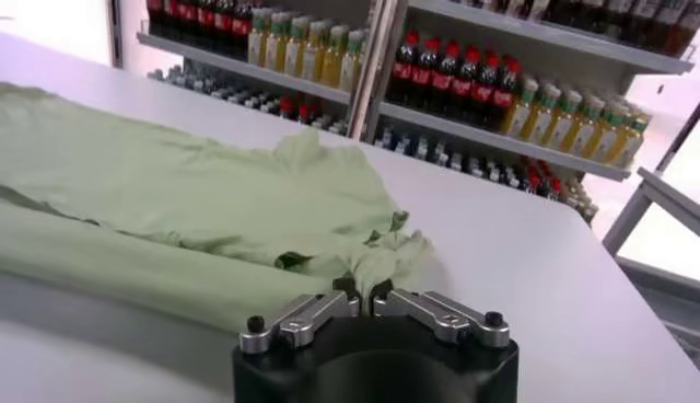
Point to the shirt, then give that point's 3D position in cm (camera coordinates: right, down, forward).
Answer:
(196, 196), at (-16.6, -1.0, 37.9)

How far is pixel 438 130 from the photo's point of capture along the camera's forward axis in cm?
152.1

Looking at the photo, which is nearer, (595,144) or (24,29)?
(595,144)

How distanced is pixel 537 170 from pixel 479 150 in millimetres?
240

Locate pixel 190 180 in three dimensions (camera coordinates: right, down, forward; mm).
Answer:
(-182, -28, 403)

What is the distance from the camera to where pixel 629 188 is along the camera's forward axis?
1.659 m

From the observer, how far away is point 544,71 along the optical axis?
1450 millimetres

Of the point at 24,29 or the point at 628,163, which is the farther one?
the point at 24,29

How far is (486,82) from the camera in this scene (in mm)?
1218

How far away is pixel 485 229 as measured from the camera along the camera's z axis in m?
0.475

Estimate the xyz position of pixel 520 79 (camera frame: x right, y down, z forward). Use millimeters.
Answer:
(578, -440, 1260)

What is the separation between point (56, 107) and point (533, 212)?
2.272 ft

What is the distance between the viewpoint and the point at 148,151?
0.433 metres

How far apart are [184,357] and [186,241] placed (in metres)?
0.104

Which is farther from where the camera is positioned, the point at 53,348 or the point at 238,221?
the point at 238,221

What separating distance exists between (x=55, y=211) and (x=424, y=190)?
431 mm

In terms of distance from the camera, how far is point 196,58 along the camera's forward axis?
1364 millimetres

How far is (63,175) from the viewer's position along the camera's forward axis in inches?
14.13
